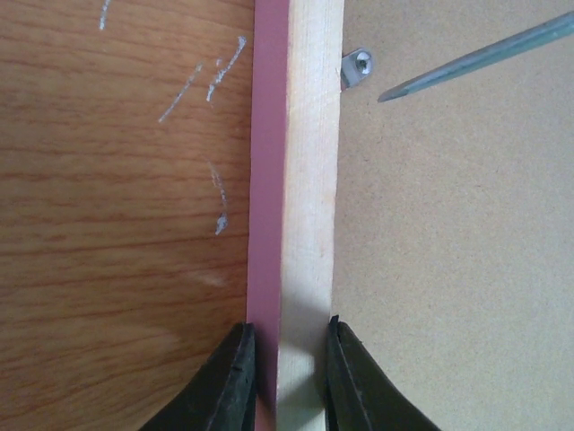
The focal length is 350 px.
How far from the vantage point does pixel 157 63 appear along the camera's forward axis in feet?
0.273

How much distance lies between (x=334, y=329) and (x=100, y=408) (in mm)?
59

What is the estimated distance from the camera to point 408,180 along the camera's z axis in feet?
0.391

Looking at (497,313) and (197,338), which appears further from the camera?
(497,313)

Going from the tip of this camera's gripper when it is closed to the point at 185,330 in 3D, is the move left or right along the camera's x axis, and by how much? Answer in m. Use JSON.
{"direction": "left", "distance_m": 0.027}

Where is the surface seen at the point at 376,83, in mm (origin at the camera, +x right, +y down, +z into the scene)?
(29, -42, 111)

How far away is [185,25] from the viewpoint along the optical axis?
86 mm

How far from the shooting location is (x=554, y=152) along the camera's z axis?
0.525 feet

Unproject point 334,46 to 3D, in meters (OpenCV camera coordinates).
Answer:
(0.012, -0.040, 0.083)

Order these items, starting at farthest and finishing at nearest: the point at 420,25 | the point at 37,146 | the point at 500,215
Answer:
the point at 500,215 > the point at 420,25 > the point at 37,146

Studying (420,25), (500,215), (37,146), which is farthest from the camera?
(500,215)

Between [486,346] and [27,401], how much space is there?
6.28 inches

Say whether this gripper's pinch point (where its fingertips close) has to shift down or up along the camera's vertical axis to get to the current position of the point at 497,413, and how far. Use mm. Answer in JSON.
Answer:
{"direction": "down", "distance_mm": 53}

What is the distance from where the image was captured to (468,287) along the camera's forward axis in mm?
139

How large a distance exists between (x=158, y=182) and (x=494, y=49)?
133 millimetres

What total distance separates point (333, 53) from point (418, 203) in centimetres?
6.3

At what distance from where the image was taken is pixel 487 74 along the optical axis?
13.4cm

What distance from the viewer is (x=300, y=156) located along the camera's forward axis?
0.264 ft

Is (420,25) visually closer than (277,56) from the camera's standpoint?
No

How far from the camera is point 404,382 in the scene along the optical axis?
12.6 centimetres

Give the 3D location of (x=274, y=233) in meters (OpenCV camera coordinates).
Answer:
(-0.002, 0.004, 0.083)

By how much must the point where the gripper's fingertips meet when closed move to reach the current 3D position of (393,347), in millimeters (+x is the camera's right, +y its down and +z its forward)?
(37, 10, 27)

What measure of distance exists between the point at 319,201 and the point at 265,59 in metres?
0.038

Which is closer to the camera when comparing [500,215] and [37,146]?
[37,146]

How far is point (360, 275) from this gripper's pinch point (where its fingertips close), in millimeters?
33

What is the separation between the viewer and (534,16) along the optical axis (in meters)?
0.146
